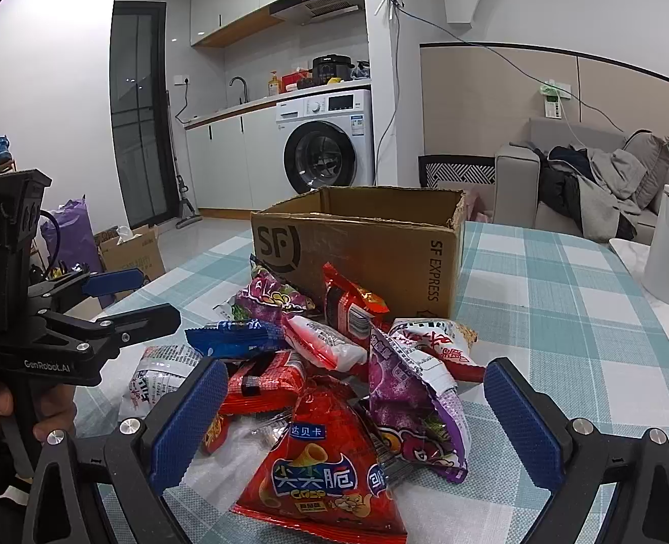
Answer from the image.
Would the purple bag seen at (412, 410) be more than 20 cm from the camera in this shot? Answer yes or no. no
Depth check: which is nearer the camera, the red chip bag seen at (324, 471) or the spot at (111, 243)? The red chip bag seen at (324, 471), by the look of it.
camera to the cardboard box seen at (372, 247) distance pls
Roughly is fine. Around 26 cm.
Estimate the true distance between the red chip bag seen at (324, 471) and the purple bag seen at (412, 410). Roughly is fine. Somewhere around 6 cm.
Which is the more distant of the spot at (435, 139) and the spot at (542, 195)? The spot at (435, 139) is farther.
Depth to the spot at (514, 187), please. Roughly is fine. That's 117 cm.
